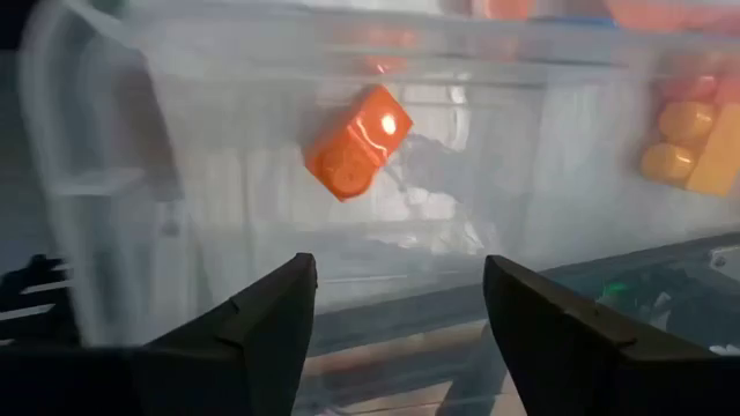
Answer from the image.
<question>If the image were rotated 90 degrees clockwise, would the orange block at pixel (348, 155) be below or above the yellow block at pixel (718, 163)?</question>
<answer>above</answer>
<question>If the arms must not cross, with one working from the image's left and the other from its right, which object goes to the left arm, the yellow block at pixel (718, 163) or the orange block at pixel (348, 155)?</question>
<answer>the orange block</answer>
